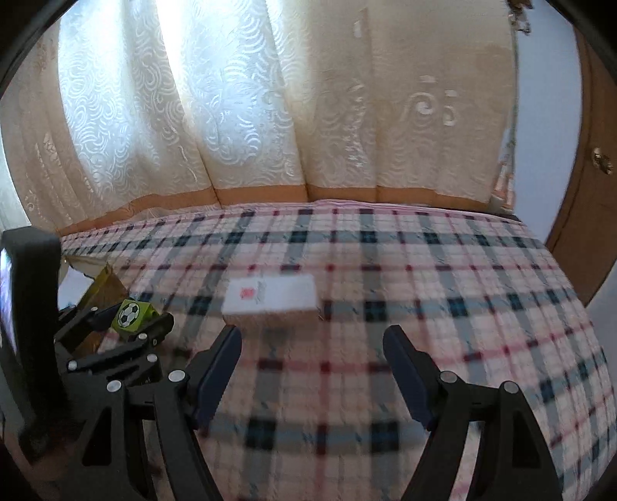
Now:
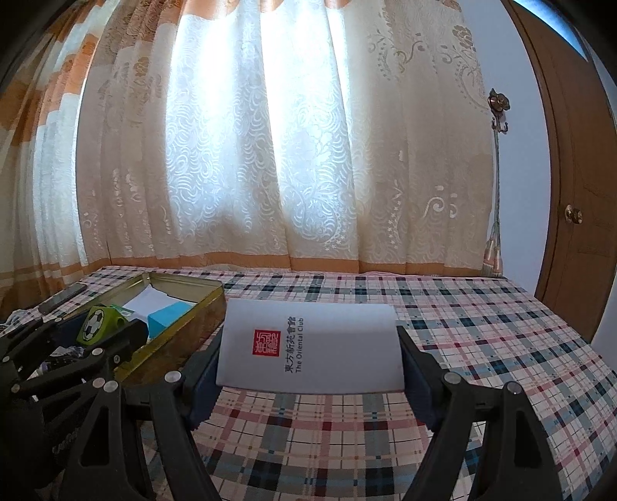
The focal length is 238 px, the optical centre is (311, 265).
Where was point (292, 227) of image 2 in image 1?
[208, 153]
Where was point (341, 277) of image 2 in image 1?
[279, 211]
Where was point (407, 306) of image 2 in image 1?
[365, 268]
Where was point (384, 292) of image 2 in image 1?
[334, 237]
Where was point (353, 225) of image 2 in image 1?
[288, 137]
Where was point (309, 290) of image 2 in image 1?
[227, 239]
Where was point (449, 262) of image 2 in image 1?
[442, 189]
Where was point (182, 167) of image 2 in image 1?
[81, 119]
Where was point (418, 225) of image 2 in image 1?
[393, 133]
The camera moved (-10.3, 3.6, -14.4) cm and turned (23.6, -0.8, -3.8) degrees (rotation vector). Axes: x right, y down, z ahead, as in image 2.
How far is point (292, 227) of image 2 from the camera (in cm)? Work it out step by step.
Same point in image 1: (208, 153)
Lens distortion: too large to triangulate
Depth: about 49.2 cm
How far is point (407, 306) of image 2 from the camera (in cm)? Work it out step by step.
Same point in image 1: (365, 268)
Lens distortion: too large to triangulate
Depth: about 36.3 cm
